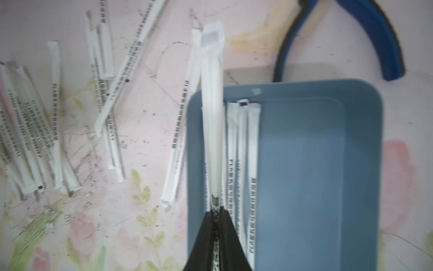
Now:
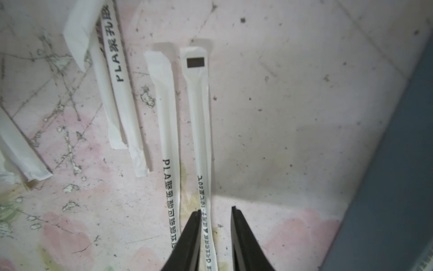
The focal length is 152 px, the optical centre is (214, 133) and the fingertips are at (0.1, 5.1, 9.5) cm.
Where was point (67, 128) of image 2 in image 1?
[91, 162]
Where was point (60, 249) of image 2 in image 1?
[78, 237]
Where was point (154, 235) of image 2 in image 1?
[127, 218]
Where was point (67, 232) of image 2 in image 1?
[83, 224]
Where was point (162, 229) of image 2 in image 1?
[130, 213]
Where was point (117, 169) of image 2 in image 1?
[110, 180]
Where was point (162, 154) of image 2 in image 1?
[129, 169]
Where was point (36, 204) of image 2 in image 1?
[71, 207]
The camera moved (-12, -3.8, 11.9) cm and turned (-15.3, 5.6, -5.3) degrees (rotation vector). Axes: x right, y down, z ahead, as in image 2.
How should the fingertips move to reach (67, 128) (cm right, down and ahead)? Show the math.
Match in image 1: (91, 162)
Lens distortion: small, but non-square pixels can throw off triangulation
Depth ≈ 11.6 cm
Right of the camera = (x − centre x) × depth / focal length = (67 − 214) × 11.6 / 152 = -11.2 cm
Down from the camera = (y − centre y) × depth / focal length = (128 − 133) × 11.6 / 152 = -0.4 cm
From the fingertips = (right, down, depth) − fingertips = (-11.2, -0.4, 11.6) − (0.1, 5.1, 9.5) = (-11.3, -5.5, 2.1) cm
Between the fingers? no
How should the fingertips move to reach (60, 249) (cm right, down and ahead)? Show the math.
Match in image 1: (78, 237)
Lens distortion: small
With the camera's turn undone = (78, 237) rotated by (15.3, -5.6, 5.3) degrees = (62, 180)
Shift in y = 180 − 249 = -69 px
Pixels from centre = 180 − 133 = 47 px
Depth = (focal length × move down − pixels from centre × move ahead) / shift = (152 × (-3.8) − 47 × 11.9) / (-69) = (-577.6 − 559.3) / (-69) = -1136.9 / (-69) = 16.5 cm
Right of the camera ≈ -16.8 cm
Down from the camera ≈ 11.8 cm
From the fingertips = (right, down, depth) − fingertips = (-16.8, 11.8, 16.5) − (0.1, 5.1, 9.5) = (-16.9, 6.7, 7.0) cm
Between the fingers? no
